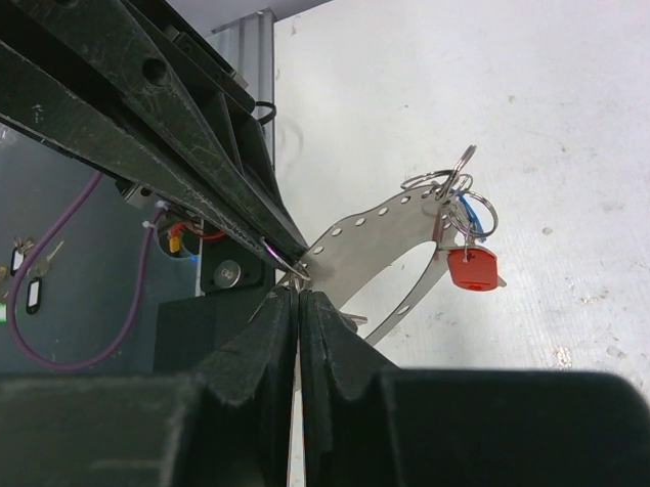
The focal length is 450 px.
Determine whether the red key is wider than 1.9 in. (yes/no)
No.
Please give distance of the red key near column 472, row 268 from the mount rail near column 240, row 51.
About 19.5 in.
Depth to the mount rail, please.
About 22.9 in.
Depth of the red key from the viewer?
About 7.7 in.
